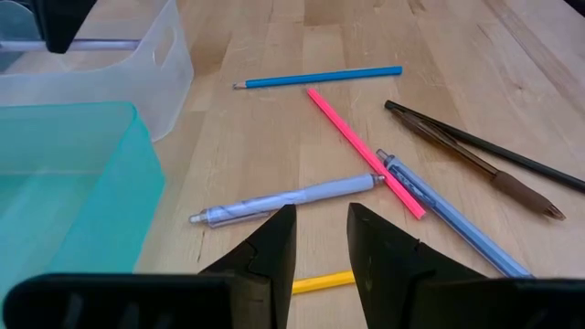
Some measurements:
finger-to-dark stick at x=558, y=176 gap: 0.20 meters.
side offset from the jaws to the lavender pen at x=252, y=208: 0.04 meters left.
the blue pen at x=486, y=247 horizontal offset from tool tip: 0.10 meters right.
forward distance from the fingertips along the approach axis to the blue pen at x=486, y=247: 0.05 meters.
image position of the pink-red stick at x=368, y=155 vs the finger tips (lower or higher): Higher.
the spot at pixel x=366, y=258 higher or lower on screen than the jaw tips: Lower.
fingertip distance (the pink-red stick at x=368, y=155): 0.13 meters.
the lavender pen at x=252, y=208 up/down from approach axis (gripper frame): 0.04 meters down.
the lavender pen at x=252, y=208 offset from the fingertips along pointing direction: 0.09 meters.
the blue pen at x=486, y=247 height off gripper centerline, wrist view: 0.05 meters down.
